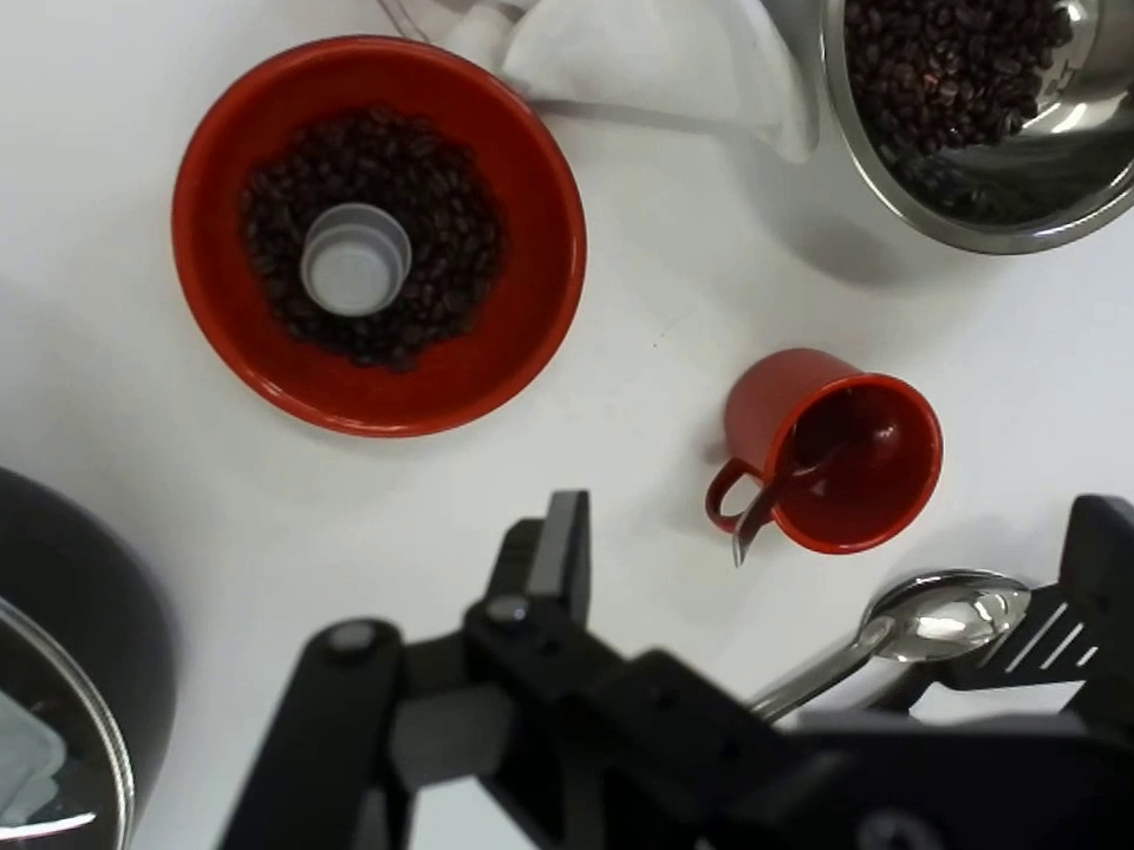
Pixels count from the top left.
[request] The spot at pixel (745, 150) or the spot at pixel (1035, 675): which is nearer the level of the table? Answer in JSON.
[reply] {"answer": "spot at pixel (745, 150)"}
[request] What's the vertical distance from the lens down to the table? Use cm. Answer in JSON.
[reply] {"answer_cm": 43.2}
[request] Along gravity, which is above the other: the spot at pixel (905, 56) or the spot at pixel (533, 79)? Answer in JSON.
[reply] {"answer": "spot at pixel (533, 79)"}
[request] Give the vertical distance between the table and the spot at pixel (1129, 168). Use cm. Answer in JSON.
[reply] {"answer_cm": 7.5}
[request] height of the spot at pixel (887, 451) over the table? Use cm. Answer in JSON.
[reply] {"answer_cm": 4.6}
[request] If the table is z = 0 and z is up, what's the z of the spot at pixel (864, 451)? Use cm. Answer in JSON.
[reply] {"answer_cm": 3.0}
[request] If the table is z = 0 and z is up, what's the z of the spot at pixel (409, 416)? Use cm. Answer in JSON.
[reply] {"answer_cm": 4.7}
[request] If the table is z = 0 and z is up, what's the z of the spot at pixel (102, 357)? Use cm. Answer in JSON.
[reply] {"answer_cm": 0.0}
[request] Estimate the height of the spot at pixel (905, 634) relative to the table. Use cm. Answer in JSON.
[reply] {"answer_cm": 1.8}
